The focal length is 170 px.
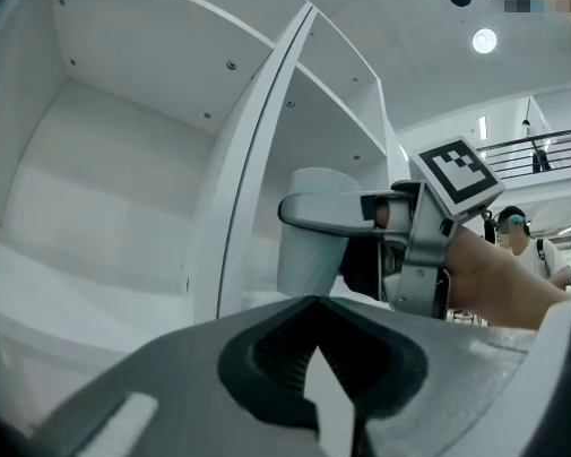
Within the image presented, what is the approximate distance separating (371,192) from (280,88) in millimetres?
145

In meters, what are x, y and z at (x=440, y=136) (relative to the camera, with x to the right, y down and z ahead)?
(3.584, -2.136, 2.649)

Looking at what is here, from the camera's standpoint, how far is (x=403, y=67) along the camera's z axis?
2.057 metres

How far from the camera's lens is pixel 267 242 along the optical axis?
1.311ft

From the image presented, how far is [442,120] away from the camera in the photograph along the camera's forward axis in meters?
2.424

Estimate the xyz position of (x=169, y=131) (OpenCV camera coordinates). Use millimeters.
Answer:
(-234, -180, 278)

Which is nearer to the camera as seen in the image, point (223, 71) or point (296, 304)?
point (296, 304)

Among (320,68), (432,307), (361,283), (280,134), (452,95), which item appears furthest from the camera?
(452,95)

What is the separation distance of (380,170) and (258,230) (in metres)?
0.297

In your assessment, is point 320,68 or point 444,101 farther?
point 444,101

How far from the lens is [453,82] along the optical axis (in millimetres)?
1668

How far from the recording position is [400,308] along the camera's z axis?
10.7 centimetres

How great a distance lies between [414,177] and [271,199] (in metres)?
0.328

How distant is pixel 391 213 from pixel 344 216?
0.037 metres

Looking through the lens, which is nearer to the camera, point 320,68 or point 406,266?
point 406,266

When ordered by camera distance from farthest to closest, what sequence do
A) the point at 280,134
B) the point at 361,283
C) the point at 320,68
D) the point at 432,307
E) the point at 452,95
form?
the point at 452,95 → the point at 320,68 → the point at 280,134 → the point at 361,283 → the point at 432,307

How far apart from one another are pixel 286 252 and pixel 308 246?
0.89 inches

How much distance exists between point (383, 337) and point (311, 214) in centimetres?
9.0

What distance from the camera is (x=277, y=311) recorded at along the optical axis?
0.301ft

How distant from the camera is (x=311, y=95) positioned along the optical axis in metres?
0.200

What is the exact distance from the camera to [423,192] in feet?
0.305

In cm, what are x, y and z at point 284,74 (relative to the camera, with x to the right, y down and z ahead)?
(-0.8, -17.4, 15.0)

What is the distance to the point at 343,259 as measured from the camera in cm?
17.5
